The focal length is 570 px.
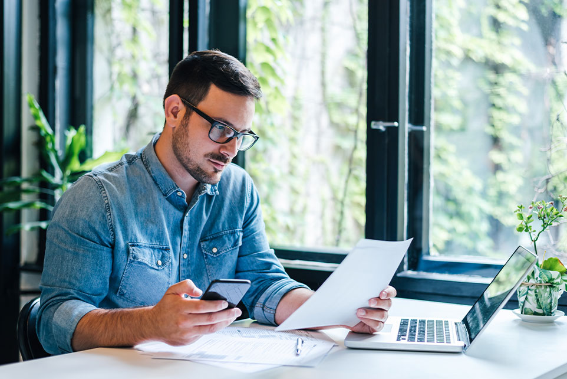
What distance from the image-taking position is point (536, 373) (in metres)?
1.07

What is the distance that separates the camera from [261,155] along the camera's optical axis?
2439mm

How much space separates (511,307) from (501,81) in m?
0.75

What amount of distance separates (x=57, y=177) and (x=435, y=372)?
2339 millimetres

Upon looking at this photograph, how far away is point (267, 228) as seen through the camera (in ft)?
7.94

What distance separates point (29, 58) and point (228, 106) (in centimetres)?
179

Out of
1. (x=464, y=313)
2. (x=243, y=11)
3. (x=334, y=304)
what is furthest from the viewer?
(x=243, y=11)

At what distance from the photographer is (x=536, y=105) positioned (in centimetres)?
186

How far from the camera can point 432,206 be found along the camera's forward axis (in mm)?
2047

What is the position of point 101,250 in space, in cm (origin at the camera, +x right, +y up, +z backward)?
(-44, -15, -137)

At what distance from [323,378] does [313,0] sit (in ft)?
5.61

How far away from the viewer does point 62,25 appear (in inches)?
114

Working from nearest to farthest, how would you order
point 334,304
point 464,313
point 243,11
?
point 334,304 < point 464,313 < point 243,11

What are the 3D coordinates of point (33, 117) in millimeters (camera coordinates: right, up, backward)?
(-1224, 351, -2775)

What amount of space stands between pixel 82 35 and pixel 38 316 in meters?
2.02

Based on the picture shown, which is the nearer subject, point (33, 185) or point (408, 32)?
point (408, 32)

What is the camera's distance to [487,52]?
1.94 metres

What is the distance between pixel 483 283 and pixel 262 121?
3.69 ft

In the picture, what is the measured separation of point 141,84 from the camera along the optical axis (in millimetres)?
2783

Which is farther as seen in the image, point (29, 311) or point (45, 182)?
point (45, 182)

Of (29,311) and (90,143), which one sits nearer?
(29,311)

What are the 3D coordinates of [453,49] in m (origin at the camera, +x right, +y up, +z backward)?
(0.60, 0.50, -2.01)

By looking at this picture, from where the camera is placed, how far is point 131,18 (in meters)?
2.82
